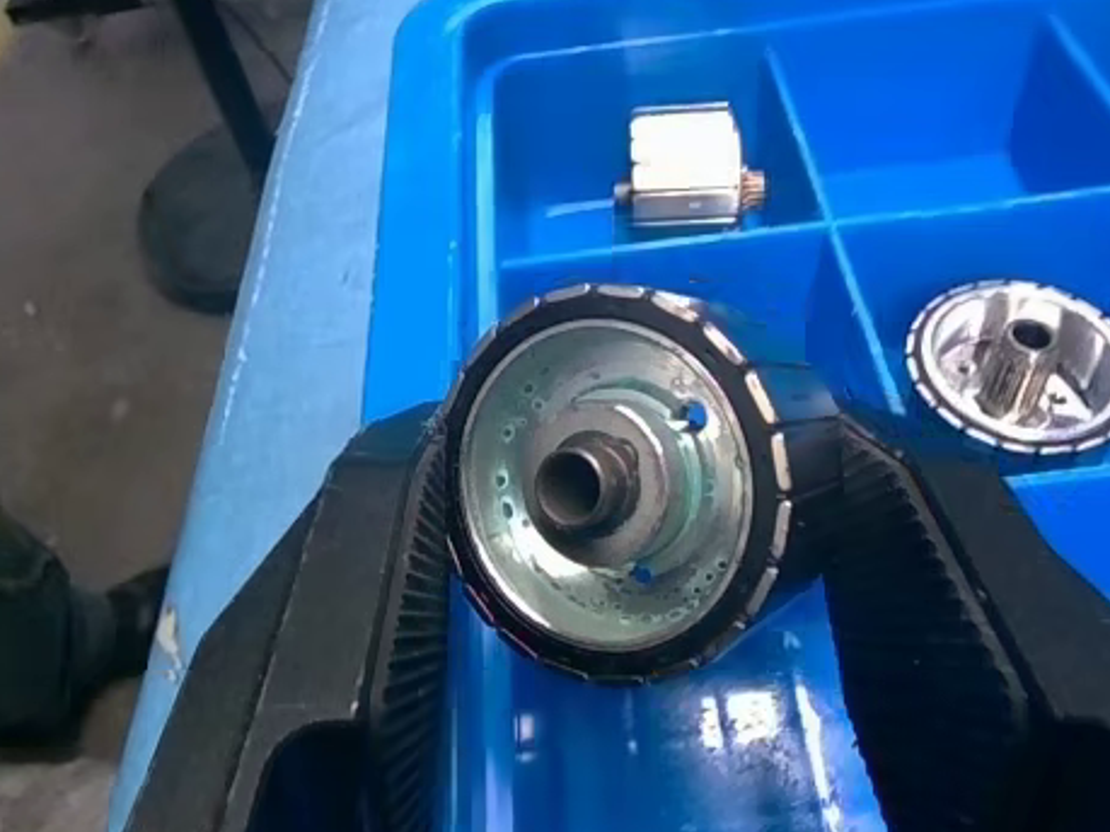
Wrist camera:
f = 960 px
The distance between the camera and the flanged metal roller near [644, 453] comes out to 9 cm.
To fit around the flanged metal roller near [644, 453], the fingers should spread 4 cm.
